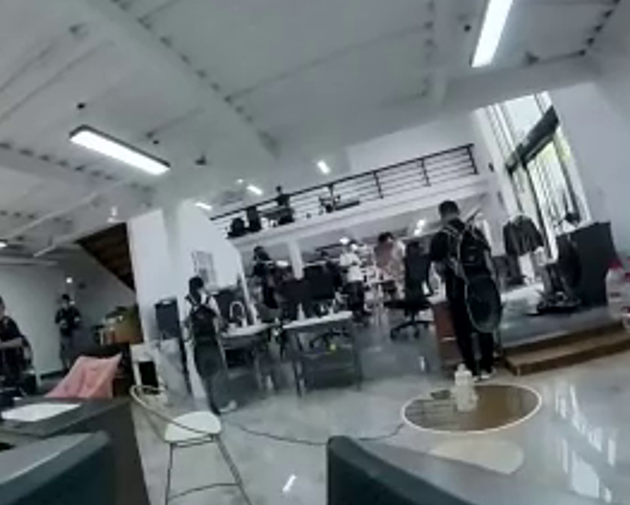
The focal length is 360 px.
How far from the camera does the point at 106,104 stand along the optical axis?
2465mm

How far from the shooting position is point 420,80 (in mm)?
3505

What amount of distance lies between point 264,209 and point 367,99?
240.5cm

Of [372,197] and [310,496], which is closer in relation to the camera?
[310,496]

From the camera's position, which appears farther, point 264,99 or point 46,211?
point 46,211

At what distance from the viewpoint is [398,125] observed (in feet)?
12.890

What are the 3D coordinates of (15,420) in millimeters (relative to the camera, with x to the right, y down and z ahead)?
(-1152, 683, 1030)

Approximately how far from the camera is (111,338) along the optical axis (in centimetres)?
432.6

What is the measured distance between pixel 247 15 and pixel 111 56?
951 mm

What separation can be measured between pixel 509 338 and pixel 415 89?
263.9 cm

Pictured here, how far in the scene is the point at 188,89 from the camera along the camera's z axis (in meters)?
2.419

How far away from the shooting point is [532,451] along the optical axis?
175.7 centimetres

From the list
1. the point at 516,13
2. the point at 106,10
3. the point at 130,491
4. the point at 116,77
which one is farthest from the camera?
the point at 516,13

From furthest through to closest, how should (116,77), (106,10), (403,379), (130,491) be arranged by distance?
(403,379) > (116,77) > (106,10) > (130,491)

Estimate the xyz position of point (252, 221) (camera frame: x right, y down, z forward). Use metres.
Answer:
(-0.923, -0.477, 5.383)

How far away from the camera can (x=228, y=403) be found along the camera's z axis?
11.772 ft

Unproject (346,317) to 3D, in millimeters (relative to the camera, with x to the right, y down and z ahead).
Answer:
(328, 656, 3721)

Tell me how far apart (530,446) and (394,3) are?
2.905m

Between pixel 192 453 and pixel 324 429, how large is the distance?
3.347ft

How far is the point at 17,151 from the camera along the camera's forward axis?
2537 millimetres

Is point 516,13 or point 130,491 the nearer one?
point 130,491

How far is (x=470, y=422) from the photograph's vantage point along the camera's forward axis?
4.476 ft

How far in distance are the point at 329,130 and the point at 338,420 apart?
2979 millimetres
